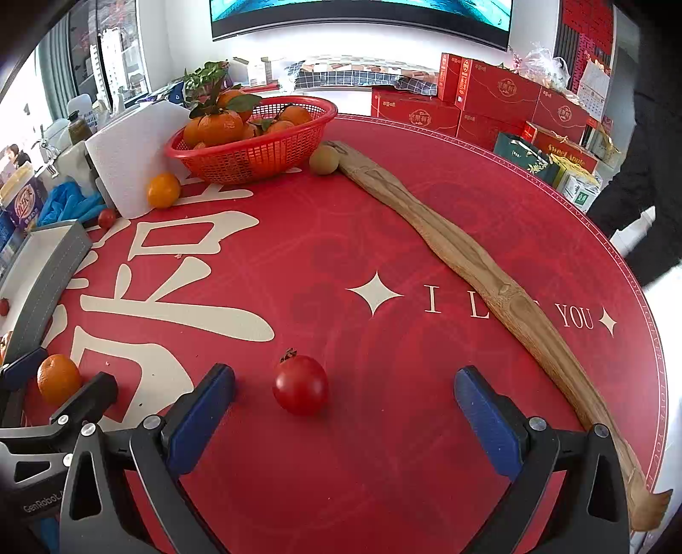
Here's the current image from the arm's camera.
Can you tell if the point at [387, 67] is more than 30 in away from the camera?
yes

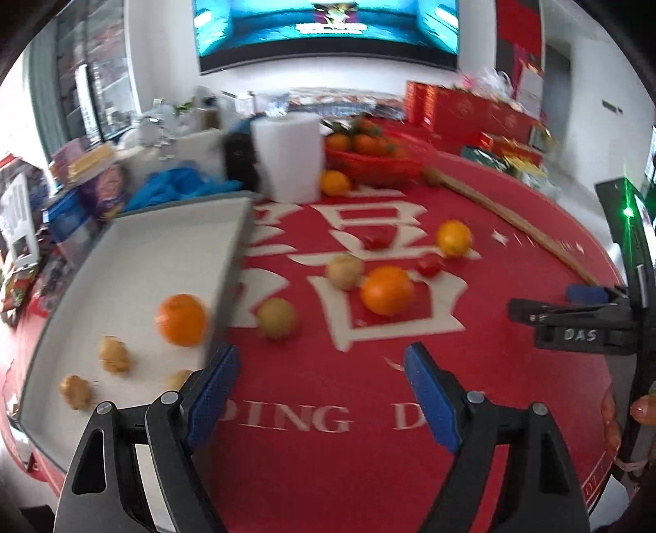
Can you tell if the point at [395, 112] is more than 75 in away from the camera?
no

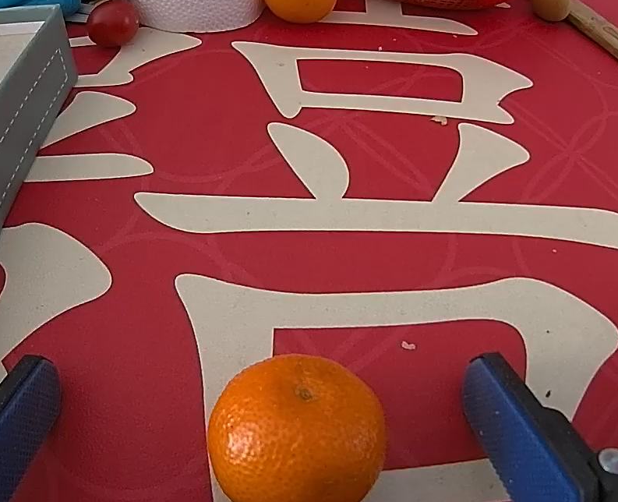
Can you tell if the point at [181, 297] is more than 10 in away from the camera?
no

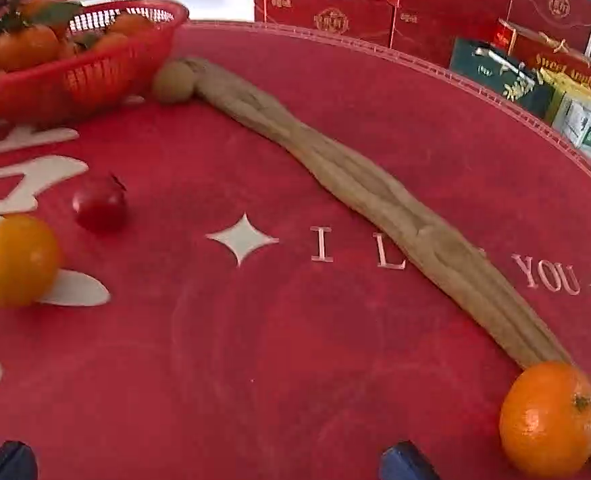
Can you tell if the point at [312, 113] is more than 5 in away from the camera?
yes

